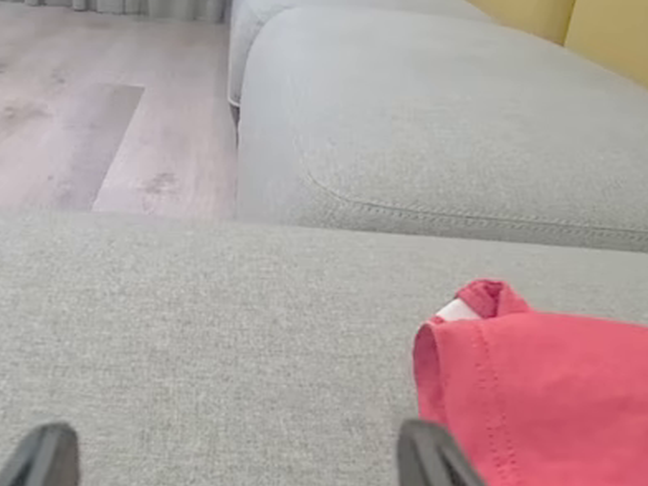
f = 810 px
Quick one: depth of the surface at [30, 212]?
44.9 cm

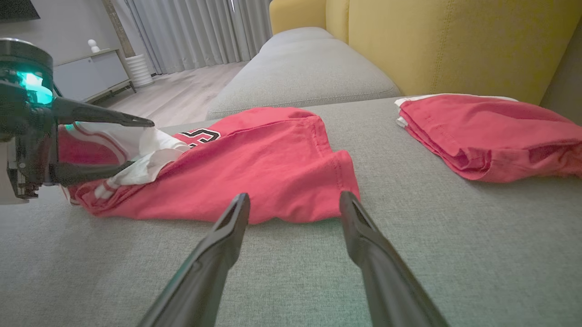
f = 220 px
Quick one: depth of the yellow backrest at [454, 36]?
44.3 cm

